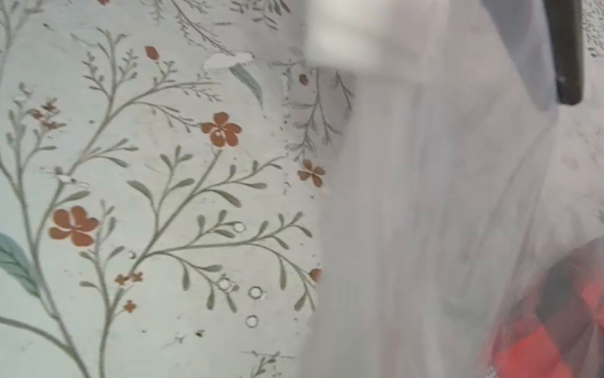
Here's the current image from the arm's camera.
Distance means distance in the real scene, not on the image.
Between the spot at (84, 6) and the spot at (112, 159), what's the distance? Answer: 8.7 centimeters
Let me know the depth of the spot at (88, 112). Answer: 23.4 centimeters
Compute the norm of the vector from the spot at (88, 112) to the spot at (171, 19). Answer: 7.5 centimeters
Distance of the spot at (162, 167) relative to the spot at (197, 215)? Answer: 2.6 centimeters
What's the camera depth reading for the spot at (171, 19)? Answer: 28.4 centimeters
